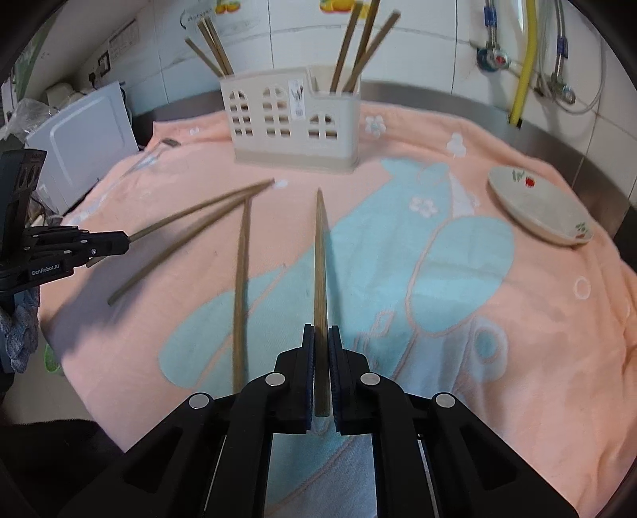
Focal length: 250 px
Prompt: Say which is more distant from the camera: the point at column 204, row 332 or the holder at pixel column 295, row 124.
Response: holder at pixel column 295, row 124

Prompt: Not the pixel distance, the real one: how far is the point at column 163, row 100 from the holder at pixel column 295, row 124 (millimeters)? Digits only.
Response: 505

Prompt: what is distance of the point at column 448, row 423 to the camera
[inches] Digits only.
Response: 2.0

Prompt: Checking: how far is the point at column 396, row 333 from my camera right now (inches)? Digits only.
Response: 6.0

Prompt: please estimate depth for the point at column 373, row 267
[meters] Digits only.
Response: 0.192

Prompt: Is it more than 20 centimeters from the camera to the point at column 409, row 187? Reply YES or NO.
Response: YES

